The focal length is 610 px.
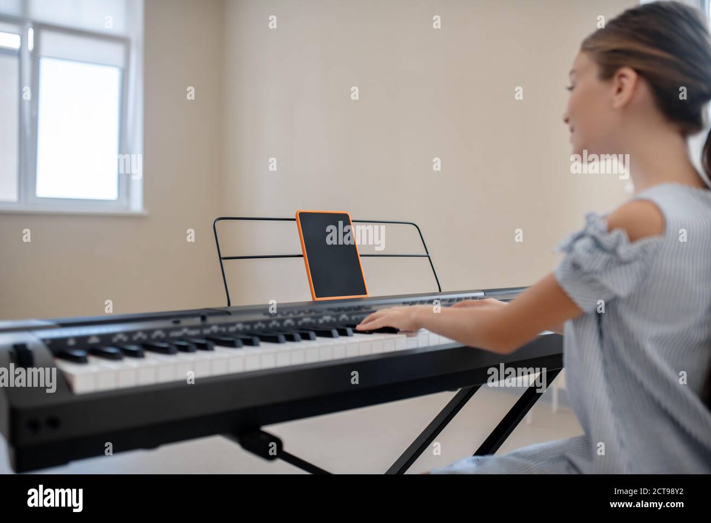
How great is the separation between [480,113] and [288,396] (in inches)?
113

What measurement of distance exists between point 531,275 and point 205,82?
3.65 metres

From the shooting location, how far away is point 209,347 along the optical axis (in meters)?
0.94

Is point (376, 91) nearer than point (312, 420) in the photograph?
No

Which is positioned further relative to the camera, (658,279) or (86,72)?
(86,72)

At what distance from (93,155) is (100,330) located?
4519 mm

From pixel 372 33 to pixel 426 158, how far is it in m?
0.99

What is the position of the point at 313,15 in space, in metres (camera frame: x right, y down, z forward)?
(-0.32, -1.84, 4.52)

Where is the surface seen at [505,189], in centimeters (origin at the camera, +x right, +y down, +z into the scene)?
(83, -40, 337)

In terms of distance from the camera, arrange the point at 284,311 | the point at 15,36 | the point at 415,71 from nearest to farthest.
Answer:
the point at 284,311 < the point at 415,71 < the point at 15,36

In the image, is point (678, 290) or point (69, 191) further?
point (69, 191)

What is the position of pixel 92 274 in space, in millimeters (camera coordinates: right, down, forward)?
(-2133, 104, 4906)

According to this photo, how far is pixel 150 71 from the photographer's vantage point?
5141mm

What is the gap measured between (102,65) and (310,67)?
184 centimetres

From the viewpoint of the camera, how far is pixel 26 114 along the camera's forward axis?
15.3ft

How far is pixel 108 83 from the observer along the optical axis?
508cm

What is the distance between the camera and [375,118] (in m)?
4.02

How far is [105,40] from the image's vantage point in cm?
502

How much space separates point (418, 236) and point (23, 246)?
3012mm

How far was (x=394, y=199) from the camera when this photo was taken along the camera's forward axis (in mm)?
3908

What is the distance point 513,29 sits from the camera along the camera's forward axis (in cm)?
332

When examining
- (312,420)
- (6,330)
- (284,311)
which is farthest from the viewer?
(312,420)

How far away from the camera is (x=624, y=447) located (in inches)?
31.1
